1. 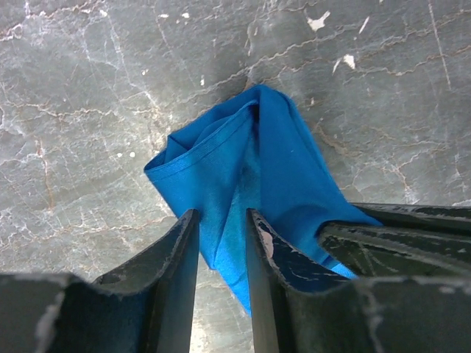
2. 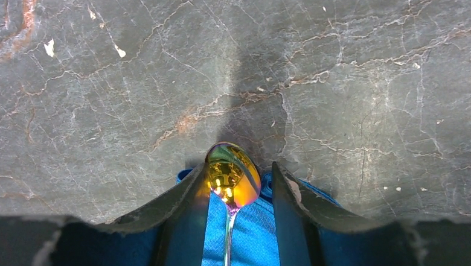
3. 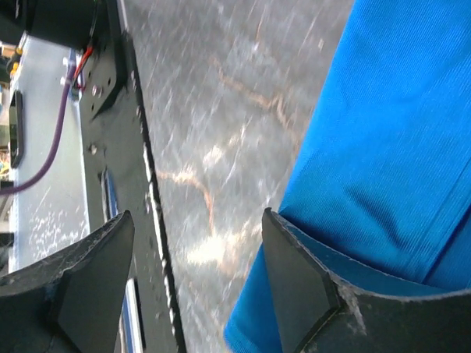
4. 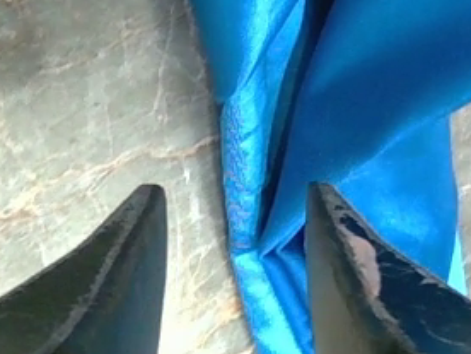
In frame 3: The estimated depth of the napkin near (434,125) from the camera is 0.118 metres.
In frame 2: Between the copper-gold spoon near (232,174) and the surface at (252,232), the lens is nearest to the copper-gold spoon near (232,174).
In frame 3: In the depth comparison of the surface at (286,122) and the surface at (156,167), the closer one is the surface at (286,122).
